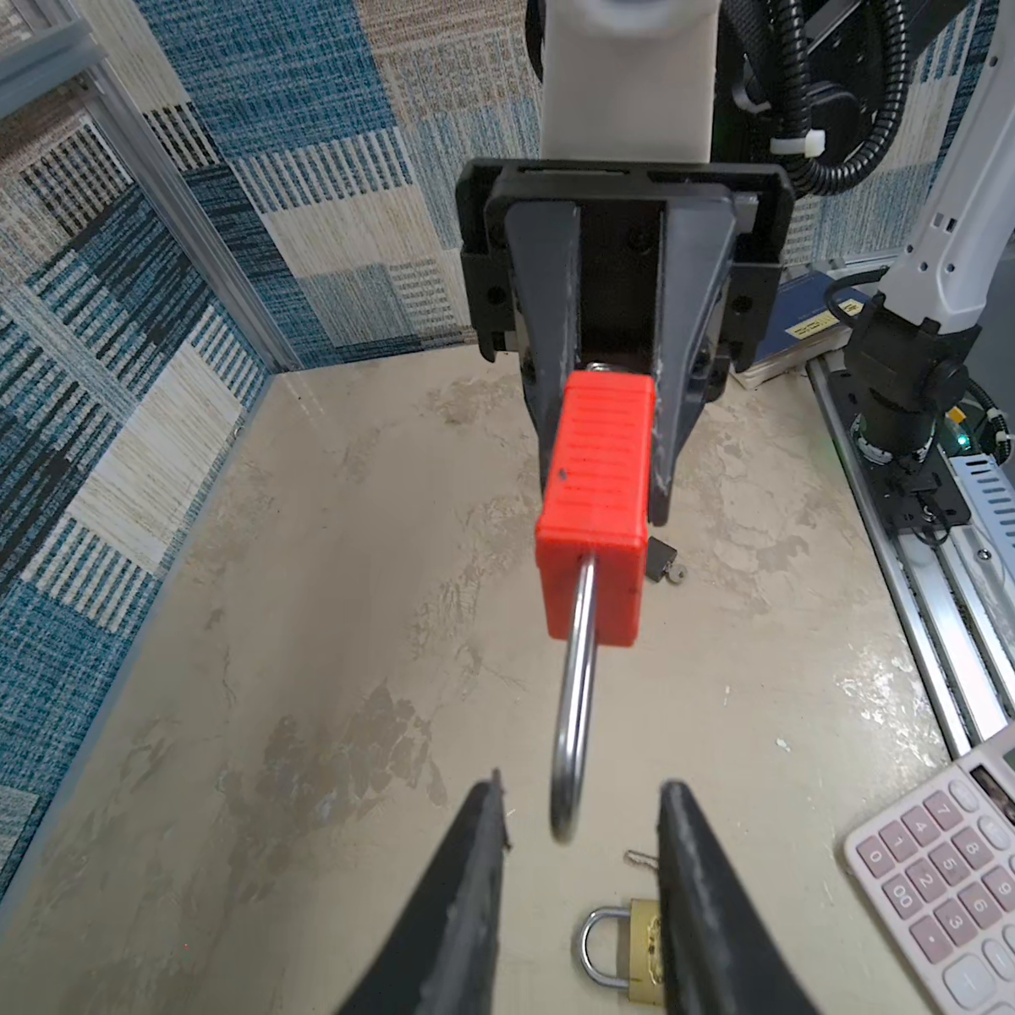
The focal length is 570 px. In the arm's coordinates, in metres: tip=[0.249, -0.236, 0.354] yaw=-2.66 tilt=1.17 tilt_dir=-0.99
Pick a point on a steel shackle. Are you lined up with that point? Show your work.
Steel shackle: at (575, 704)
Where the gripper would land if it went straight down: (576, 819)
Gap right in the image ≈ 0.002 m
Gap up in the image ≈ 0.015 m
Image right, in the arm's axes = (cos(yaw), sin(yaw)) = (cos(-2.66), sin(-2.66)) = (-0.886, -0.463)
Image up, in the arm's axes = (-sin(yaw), cos(yaw)) = (0.463, -0.886)
Move = gap right · image right + gap up · image up = 0.002 · (-0.886, -0.463) + 0.015 · (0.463, -0.886) = (0.005, -0.014) m
Target = tip + move = (0.249, -0.236) + (0.005, -0.014) = (0.254, -0.250) m
Length of the move = √(0.005² + (-0.014)²) = 0.015 m
Lined up (within 0.02 m)? 0.015 < 0.02, so yes
